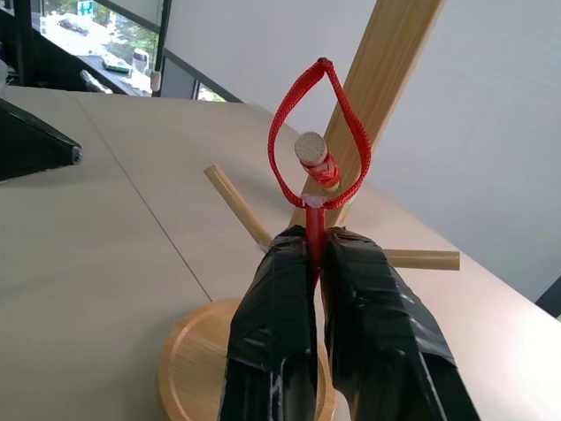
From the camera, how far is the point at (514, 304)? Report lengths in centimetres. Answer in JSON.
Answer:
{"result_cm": 46.0}
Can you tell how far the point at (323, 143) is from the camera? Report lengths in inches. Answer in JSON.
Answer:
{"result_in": 3.3}
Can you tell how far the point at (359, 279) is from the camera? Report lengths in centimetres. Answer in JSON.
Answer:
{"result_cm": 6.9}
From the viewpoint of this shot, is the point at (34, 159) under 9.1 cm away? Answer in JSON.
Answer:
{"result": false}
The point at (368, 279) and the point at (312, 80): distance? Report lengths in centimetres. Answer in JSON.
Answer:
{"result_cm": 5.8}
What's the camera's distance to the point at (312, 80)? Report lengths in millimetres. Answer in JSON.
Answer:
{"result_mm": 97}
